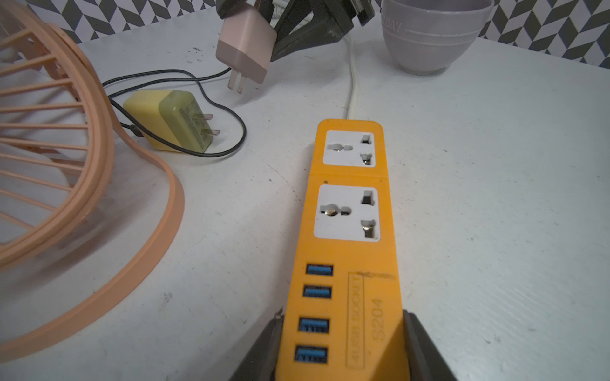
- As seen in the photo, which lies farther from the camera: the pink plug seen at x=246, y=46 or the spot at x=107, y=38?
= spot at x=107, y=38
- As seen in the photo, which lies farther from the camera: the spot at x=150, y=43 or the spot at x=84, y=212?
= spot at x=150, y=43
- As seen in the photo, which lies farther from the camera: the spot at x=227, y=186 or the spot at x=418, y=290?
= spot at x=227, y=186
